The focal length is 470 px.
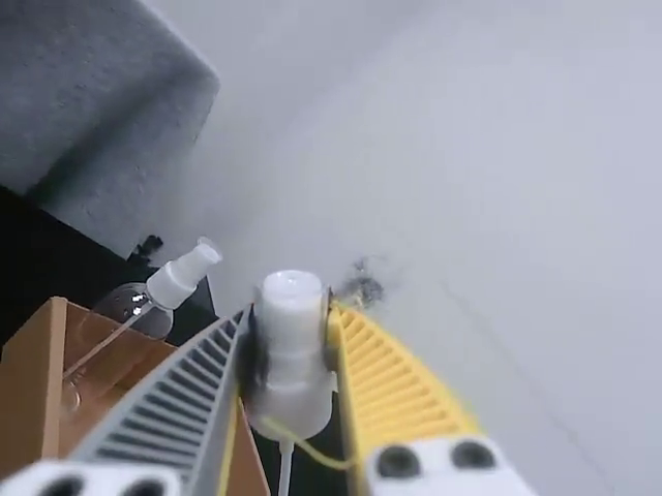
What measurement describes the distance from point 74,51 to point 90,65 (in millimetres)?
20

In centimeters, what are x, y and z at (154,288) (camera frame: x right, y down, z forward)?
(-9.6, 2.7, 27.2)

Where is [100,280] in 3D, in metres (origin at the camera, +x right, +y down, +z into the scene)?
(-0.205, 0.036, 0.440)

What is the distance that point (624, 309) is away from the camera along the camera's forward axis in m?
0.671

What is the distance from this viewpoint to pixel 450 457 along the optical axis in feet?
0.257

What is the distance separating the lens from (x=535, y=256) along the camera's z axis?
0.778m

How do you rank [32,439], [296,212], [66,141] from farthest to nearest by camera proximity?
[296,212] → [66,141] → [32,439]

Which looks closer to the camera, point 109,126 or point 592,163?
point 109,126

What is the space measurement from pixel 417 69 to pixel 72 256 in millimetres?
846

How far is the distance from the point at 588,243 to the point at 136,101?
2.195 feet

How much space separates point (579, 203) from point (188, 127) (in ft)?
1.987

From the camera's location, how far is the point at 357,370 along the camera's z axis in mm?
106

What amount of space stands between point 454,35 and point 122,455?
1063 millimetres

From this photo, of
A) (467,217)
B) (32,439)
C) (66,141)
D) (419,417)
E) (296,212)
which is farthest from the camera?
(296,212)

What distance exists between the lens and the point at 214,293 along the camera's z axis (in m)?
1.362

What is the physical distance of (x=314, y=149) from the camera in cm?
124.8

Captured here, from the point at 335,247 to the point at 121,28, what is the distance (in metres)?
0.692

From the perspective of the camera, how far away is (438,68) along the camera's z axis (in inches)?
39.25

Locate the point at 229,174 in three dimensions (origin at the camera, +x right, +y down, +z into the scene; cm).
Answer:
(-29.0, -21.6, 148.6)

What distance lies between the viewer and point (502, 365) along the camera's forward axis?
75.9 cm

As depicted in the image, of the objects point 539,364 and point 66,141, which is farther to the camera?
point 539,364

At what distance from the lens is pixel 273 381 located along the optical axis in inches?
4.99
